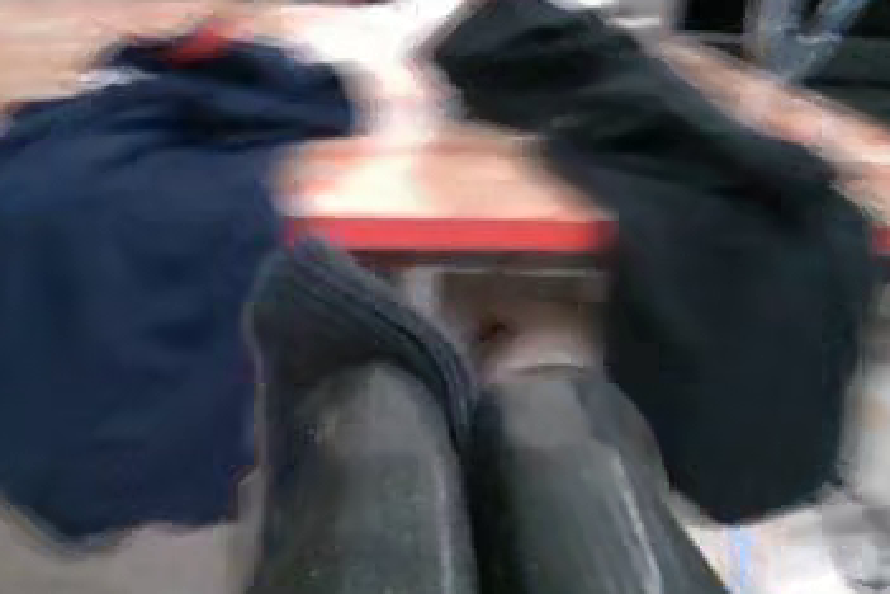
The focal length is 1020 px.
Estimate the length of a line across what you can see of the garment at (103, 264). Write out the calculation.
Physical span ≈ 31.1 cm
Edges: (29, 513), (171, 42)
Span in pixels = √((171 - 29)² + (513 - 42)²) = 492 px
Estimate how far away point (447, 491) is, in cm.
7.2
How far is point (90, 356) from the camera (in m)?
0.535
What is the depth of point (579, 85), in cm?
70.5
